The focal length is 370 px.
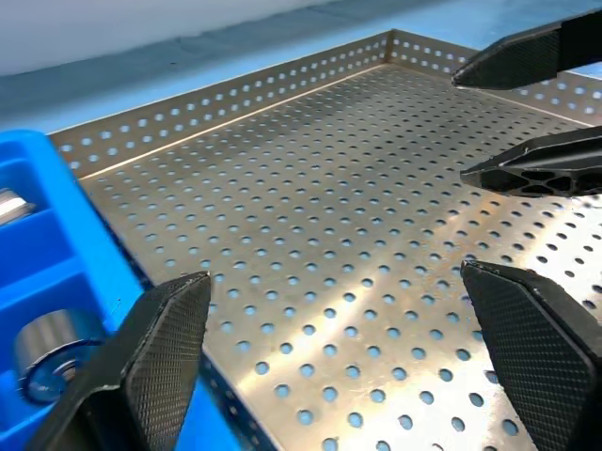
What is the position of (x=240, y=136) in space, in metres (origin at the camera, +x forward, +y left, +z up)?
(0.330, 0.057, 0.084)

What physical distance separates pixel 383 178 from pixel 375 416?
0.182 metres

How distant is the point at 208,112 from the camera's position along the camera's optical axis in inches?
13.21

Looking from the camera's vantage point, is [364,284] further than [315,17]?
No

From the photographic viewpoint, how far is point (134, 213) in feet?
0.846

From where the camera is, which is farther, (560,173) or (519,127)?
(519,127)

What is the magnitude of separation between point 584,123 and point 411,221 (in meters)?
0.233

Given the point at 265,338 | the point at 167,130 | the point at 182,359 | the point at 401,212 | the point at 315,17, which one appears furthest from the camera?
the point at 315,17

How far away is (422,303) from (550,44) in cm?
14.1

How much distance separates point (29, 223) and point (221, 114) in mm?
201

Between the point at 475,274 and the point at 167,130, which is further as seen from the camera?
the point at 167,130

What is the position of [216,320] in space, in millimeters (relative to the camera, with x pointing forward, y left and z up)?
(195, 46, -48)

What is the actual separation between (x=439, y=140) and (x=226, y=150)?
18.7 cm

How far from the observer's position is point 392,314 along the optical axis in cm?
19.7

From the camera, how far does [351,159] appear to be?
0.997 feet

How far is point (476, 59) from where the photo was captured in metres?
0.184

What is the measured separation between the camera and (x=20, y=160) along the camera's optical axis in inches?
8.51

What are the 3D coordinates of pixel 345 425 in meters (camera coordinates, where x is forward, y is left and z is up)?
(0.155, -0.018, -0.083)

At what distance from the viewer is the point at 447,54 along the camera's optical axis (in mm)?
409

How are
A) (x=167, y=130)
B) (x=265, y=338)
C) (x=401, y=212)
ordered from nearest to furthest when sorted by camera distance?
1. (x=265, y=338)
2. (x=401, y=212)
3. (x=167, y=130)

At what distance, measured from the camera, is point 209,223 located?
25.0 cm

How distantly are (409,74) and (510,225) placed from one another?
262 millimetres

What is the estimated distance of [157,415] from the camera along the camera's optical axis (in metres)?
0.068
